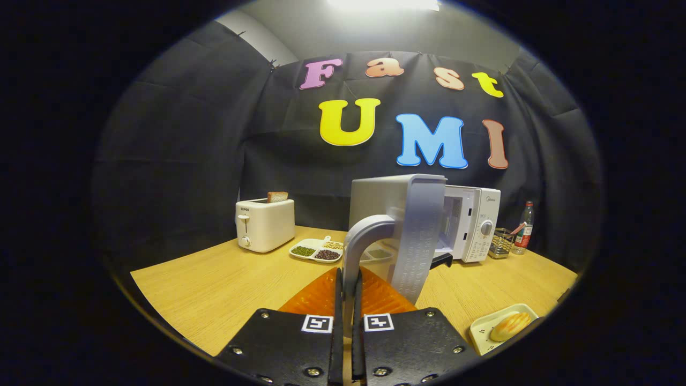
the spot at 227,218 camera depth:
78.8 cm
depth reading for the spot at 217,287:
23.2 cm
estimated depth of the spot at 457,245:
41.0 cm
